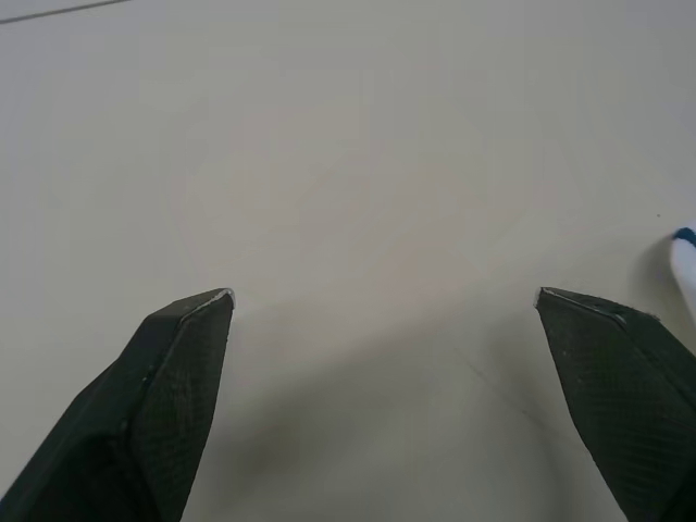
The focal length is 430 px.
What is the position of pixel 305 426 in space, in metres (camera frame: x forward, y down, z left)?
(0.103, 0.041, 0.010)

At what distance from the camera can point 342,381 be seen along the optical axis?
0.11 metres

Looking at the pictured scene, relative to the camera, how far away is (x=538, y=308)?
9.7 cm

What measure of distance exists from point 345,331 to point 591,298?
6.1cm

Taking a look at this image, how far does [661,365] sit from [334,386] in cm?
7.1

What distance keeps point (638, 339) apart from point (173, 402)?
0.07 metres

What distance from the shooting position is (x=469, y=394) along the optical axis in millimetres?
109

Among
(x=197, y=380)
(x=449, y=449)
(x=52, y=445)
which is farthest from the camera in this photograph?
(x=449, y=449)

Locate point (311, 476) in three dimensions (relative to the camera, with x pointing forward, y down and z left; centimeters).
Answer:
(9.5, 4.9, 0.8)

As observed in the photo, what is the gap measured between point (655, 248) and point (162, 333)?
14.1cm

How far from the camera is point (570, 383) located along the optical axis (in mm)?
85

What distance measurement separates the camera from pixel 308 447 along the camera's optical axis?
0.328 feet

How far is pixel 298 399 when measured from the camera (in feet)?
0.35

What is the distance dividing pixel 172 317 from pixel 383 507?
61mm

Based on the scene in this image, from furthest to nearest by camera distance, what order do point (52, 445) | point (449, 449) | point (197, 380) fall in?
point (449, 449)
point (197, 380)
point (52, 445)

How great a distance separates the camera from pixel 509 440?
10.1 cm

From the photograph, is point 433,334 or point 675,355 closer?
point 675,355

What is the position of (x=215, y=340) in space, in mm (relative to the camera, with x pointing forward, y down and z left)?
(87, 17, 27)

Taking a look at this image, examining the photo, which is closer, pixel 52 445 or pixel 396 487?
pixel 52 445

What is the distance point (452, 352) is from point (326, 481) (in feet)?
0.15

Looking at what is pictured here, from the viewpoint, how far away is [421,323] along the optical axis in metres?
0.12

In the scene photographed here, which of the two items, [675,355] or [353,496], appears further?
[353,496]

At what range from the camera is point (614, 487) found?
0.07 m
